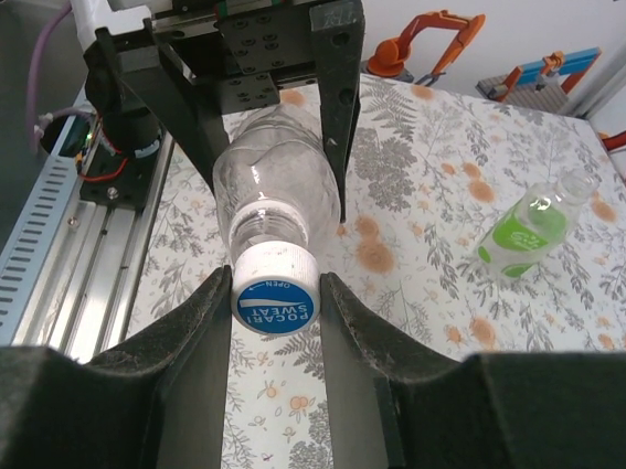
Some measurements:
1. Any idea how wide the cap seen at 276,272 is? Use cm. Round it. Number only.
3
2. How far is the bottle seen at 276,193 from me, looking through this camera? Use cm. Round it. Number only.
17
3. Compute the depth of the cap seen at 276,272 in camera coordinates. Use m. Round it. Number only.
0.13
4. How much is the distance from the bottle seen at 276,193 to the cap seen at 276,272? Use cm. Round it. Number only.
5
